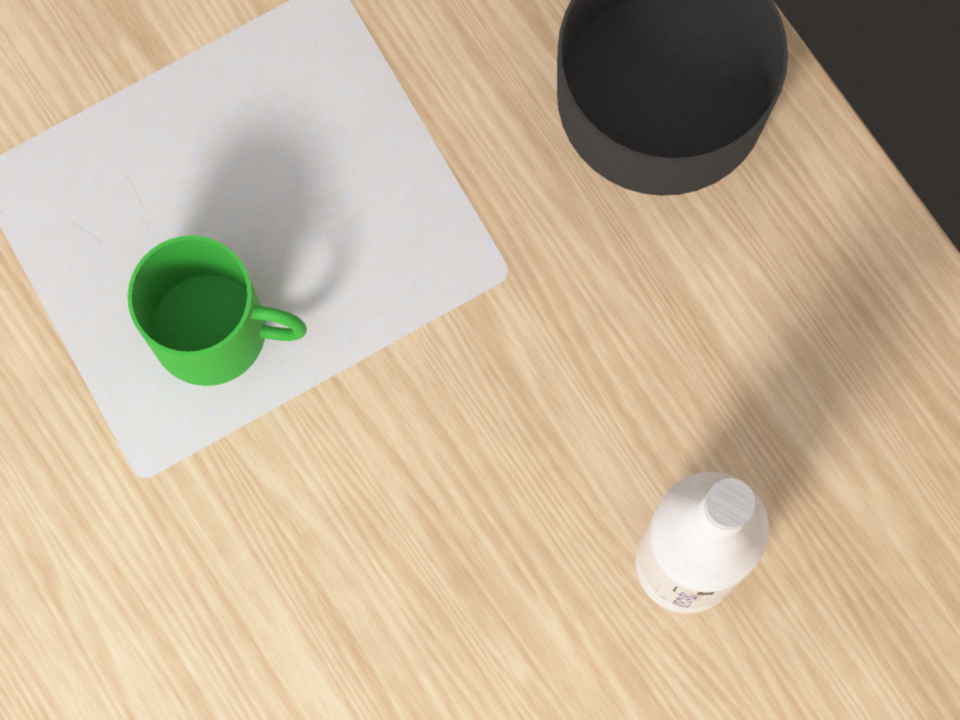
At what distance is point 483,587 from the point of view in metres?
1.635

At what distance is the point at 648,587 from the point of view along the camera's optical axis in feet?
5.264

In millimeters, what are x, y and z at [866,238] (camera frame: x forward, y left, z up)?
(1690, -297, 93)

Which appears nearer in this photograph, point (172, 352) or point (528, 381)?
point (172, 352)

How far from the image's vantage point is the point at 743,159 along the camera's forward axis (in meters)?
1.694

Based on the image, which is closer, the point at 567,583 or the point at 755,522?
the point at 755,522

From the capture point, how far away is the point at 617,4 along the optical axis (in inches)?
67.87

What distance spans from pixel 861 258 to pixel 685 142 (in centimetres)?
16.2

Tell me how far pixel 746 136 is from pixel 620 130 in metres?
0.130

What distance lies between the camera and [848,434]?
5.440 ft

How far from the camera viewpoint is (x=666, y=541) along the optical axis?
1.442 meters

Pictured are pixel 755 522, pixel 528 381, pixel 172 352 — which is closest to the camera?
pixel 755 522

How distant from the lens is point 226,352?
1586mm

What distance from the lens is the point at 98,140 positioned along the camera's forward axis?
67.22 inches

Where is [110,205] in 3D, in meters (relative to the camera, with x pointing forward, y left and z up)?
(1.696, 0.285, 0.119)

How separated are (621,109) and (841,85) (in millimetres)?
931

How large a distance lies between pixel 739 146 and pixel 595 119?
0.446 feet
